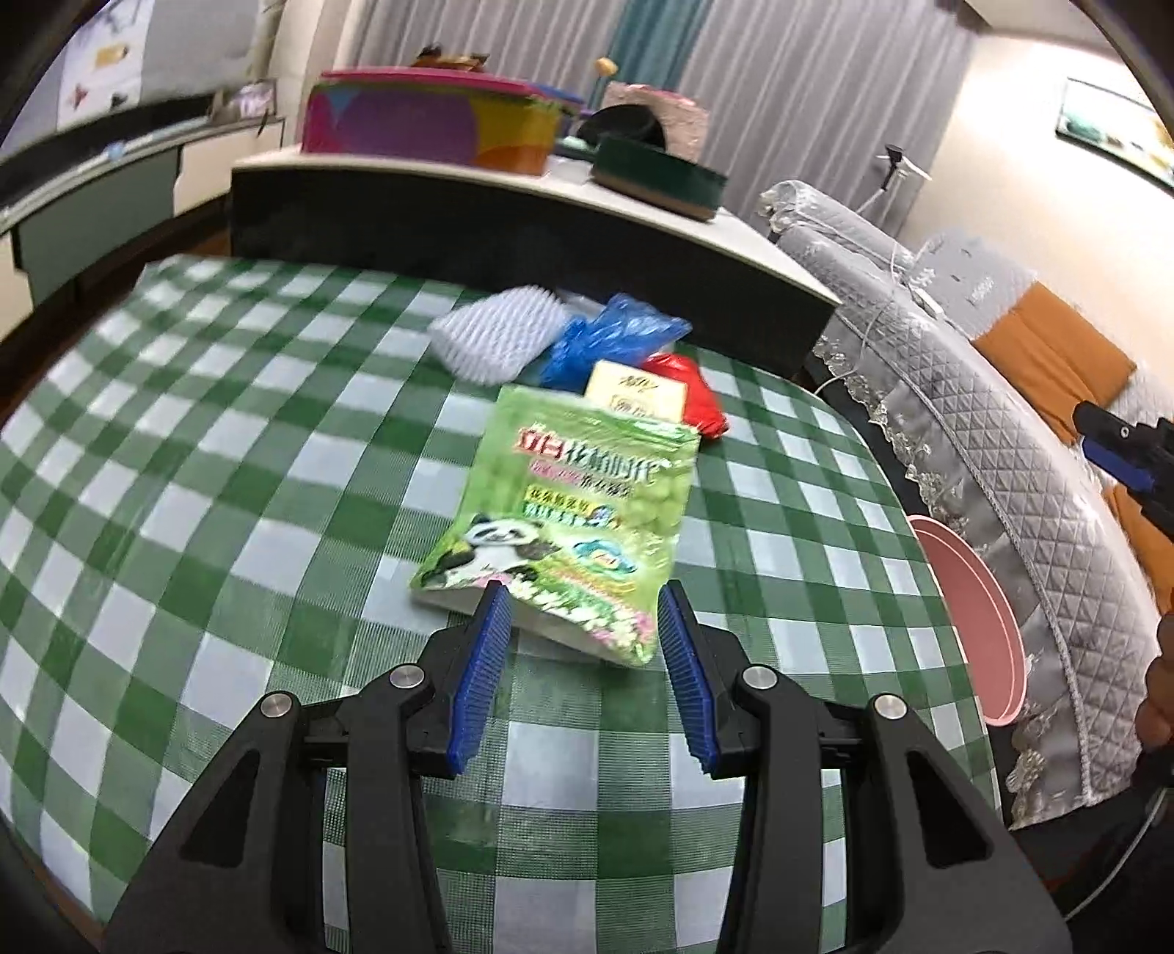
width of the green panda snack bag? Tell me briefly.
Looks like 9.6 cm.
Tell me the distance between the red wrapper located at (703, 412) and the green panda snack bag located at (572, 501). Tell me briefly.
The distance is about 12.4 cm.
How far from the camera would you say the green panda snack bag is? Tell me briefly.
The camera is 19.9 cm from the green panda snack bag.
